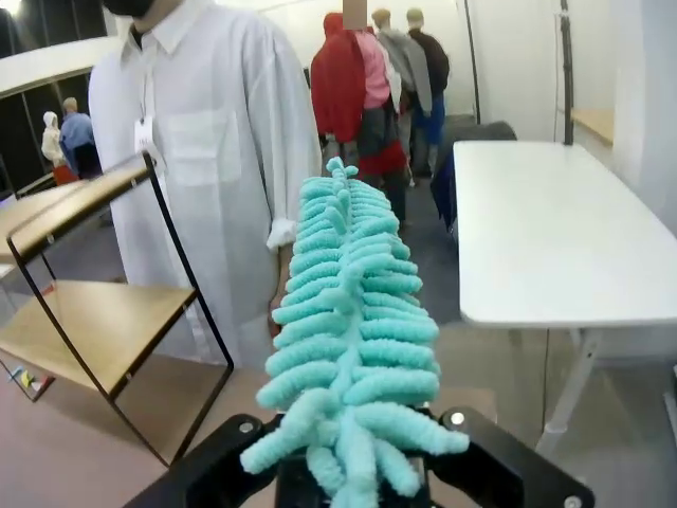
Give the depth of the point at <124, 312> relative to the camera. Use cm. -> Close to 47.6 centimeters.
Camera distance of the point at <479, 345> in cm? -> That's 158.5 centimeters.
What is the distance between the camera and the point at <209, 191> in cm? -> Approximately 64.6 centimeters.
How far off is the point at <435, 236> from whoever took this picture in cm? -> Estimated at 250.6 centimeters.
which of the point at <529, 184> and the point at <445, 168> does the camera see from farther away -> The point at <445, 168>.
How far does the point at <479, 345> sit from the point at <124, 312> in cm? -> Close to 147.5 centimeters.
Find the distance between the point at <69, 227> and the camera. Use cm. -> It's about 30.0 centimeters away.
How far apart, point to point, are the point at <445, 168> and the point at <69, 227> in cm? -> It's about 231.0 centimeters.
